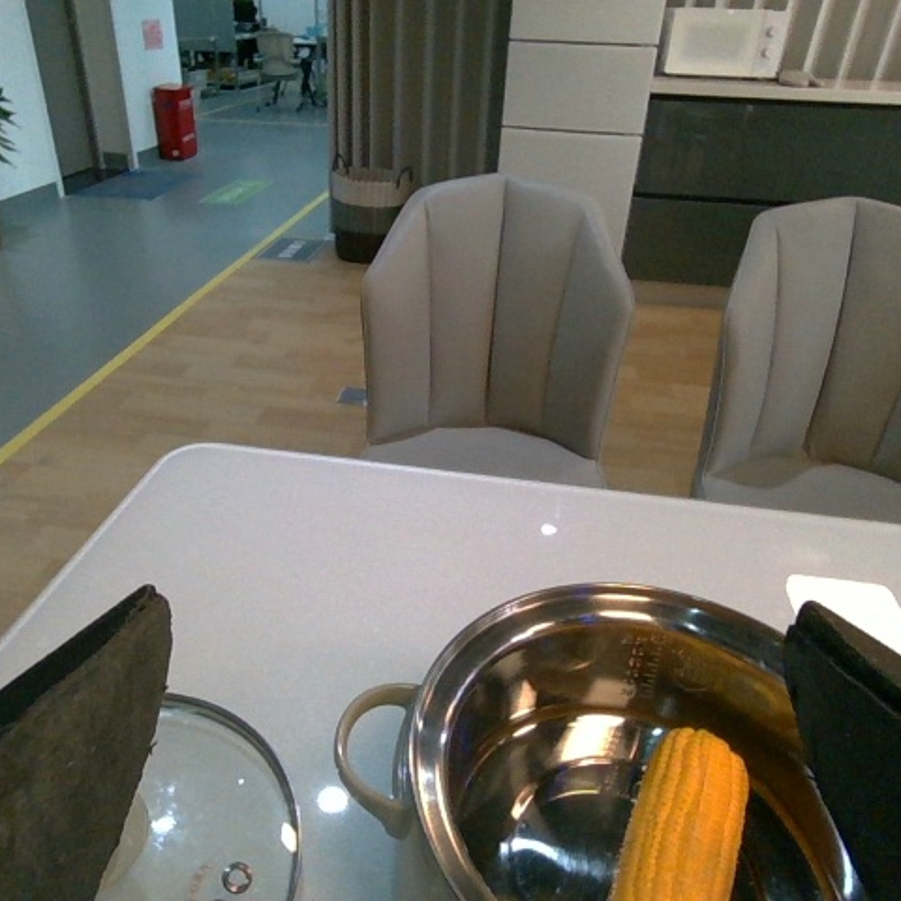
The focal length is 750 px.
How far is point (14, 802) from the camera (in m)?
0.07
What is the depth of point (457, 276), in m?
1.37
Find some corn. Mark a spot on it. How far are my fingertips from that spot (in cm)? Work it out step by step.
Where the fingertips would meet: at (471, 620), depth ≈ 10.2 cm
Corn: at (680, 849), depth ≈ 29.0 cm
Ahead = object depth - fingertip depth = 29.0 - 10.2 = 18.8 cm
Right of the fingertips ≈ 9.9 cm
Down from the fingertips ≈ 13.0 cm
Total distance = sqrt(ahead^2 + right^2 + down^2) = sqrt(18.8^2 + 9.9^2 + 13.0^2) = 24.9 cm
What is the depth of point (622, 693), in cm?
43.6
